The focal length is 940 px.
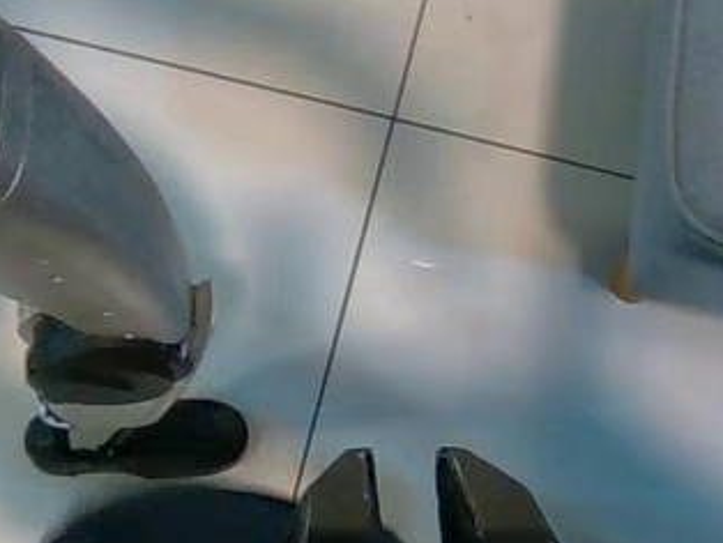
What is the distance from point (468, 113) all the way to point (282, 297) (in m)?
0.252

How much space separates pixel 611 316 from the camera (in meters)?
0.845

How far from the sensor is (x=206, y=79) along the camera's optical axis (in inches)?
34.67

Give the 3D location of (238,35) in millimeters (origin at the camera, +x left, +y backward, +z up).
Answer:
(117, -895, 219)

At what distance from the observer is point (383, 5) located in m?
0.920

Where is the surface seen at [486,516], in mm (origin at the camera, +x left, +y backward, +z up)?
(-12, -90, -24)

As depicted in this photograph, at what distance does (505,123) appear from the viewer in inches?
35.26

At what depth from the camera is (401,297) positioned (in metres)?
0.827

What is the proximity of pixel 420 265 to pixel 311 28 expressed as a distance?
254mm

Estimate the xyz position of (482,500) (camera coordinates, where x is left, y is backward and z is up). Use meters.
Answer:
(-0.012, -0.094, -0.023)

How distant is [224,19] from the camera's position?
90.0cm

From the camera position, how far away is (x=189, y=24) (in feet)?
2.939

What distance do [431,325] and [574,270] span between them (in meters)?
0.144

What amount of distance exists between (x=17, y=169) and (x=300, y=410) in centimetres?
51.7

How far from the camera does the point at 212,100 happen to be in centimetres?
87.6

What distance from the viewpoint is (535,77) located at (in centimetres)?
91.6
